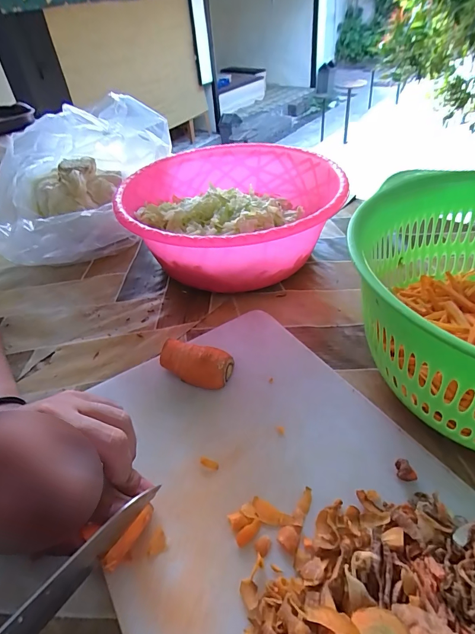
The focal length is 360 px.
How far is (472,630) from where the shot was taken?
0.535ft

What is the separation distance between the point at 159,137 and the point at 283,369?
352mm

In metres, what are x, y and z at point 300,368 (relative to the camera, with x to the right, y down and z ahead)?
(0.051, 0.041, 0.297)

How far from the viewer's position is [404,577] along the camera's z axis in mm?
177

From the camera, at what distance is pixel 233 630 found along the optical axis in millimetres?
179

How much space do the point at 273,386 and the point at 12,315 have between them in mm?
282

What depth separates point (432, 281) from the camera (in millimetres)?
299

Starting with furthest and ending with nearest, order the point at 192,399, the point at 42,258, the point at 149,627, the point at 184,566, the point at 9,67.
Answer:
the point at 9,67 → the point at 42,258 → the point at 192,399 → the point at 184,566 → the point at 149,627

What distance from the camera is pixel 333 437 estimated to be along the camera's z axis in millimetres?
248

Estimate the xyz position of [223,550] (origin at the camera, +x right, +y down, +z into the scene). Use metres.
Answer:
(-0.008, 0.132, 0.206)

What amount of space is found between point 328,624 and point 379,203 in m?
0.250

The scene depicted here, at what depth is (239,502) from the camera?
223 mm

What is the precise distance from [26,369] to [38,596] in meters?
0.210

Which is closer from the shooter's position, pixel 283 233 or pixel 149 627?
pixel 149 627

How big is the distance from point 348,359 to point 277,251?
0.113m

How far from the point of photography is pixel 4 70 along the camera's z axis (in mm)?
1051

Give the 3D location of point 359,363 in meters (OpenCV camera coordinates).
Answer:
(0.102, 0.039, 0.305)

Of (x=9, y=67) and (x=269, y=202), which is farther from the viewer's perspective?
(x=9, y=67)

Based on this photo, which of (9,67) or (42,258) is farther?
(9,67)

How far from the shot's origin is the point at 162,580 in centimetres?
19.7

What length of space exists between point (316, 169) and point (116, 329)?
291 millimetres

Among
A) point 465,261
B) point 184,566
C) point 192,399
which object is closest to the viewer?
point 184,566

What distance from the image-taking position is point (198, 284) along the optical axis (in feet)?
1.246
